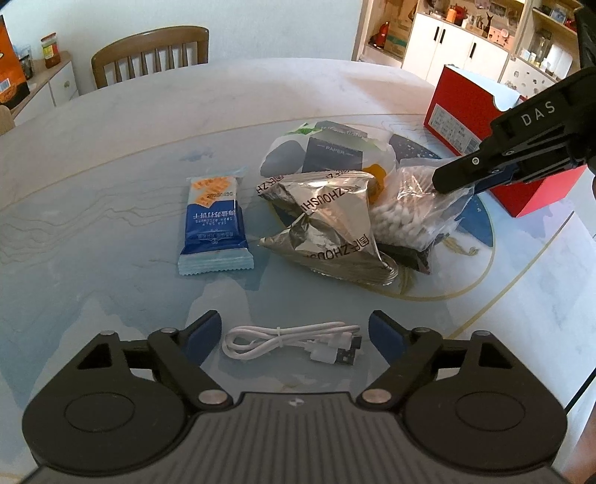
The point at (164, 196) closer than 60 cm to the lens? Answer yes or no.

yes

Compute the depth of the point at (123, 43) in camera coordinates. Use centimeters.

63.7 cm

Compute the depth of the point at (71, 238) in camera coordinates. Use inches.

7.2 in

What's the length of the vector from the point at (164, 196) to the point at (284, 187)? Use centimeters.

11.4 cm

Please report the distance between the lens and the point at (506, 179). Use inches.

6.4 in

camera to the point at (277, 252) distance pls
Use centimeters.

17.7 cm

